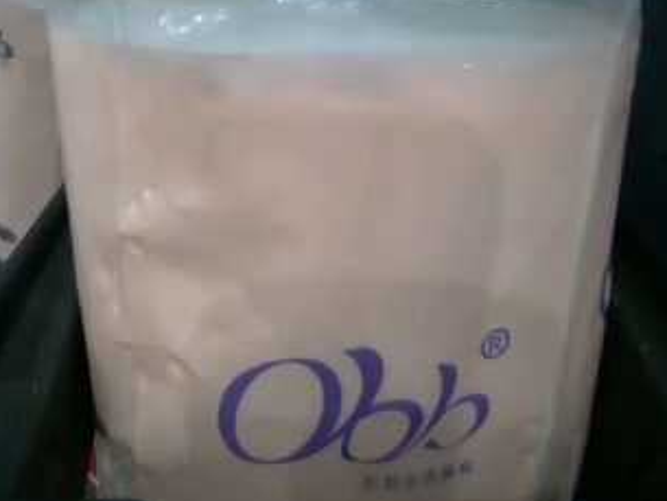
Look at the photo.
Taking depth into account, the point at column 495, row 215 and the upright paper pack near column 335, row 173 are 0.018 metres apart.
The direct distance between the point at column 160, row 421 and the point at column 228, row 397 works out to 0.009 metres.
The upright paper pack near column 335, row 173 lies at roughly 0.072 metres from the camera.
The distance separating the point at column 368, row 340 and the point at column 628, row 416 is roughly 0.035 metres.
